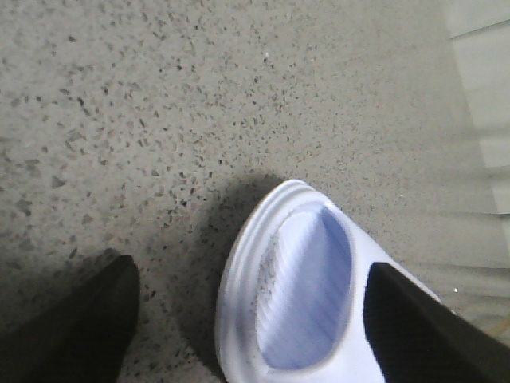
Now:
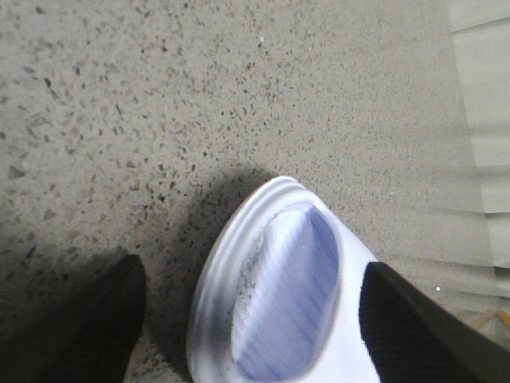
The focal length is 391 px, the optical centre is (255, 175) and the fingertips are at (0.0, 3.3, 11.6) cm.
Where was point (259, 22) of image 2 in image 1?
[263, 39]
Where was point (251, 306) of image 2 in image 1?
[271, 302]
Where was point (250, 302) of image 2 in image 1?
[270, 297]
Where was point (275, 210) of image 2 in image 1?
[288, 209]
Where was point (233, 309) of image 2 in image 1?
[255, 301]
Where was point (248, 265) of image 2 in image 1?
[266, 261]
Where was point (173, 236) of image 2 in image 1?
[195, 238]
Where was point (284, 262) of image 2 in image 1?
[299, 260]
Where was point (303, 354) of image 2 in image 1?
[322, 348]
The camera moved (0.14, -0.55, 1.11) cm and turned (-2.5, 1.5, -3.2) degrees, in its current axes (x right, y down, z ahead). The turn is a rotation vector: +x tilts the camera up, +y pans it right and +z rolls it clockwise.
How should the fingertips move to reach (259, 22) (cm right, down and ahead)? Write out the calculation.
Same point in image 1: (263, 39)
Lens distortion: small
Corrected for the turn = (263, 39) rotated by (2.5, -1.5, 3.2) degrees = (261, 20)
Shift in x = 261 - 259 = 2 px, too small to triangulate
Depth by eye ~ 18.5 cm
Right of the camera = (x - centre x) * depth / focal length = (259 - 255) * 18.5 / 391 = 0.2 cm
Down from the camera = (y - centre y) * depth / focal length = (22 - 175) * 18.5 / 391 = -7.2 cm
Offset = (right, down, depth) - fingertips = (0.2, -7.2, 18.5) - (0.0, 3.3, 11.6) = (0.2, -10.5, 6.9) cm
Would the fingertips close on that exact spot? no
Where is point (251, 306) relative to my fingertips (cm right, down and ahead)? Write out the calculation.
Same point in image 1: (271, 302)
Lens distortion: small
Corrected for the turn = (271, 302) rotated by (2.5, -1.5, 3.2) degrees = (254, 284)
Shift in y = 284 - 306 = -22 px
Pixels from centre = 284 - 175 = 109 px
Depth = (focal length * move down - pixels from centre * move ahead) / shift = (391 * (-0.55) - 109 * 1.11) / (-22) = (-215.05 - 120.99) / (-22) = -336.04 / (-22) = 15.3 cm
Right of the camera = (x - centre x) * depth / focal length = (251 - 255) * 15.3 / 391 = -0.2 cm
Down from the camera = (y - centre y) * depth / focal length = (306 - 175) * 15.3 / 391 = 5.1 cm
Offset = (right, down, depth) - fingertips = (-0.2, 5.1, 15.3) - (0.0, 3.3, 11.6) = (-0.2, 1.8, 3.7) cm
Would the fingertips close on that exact spot? no
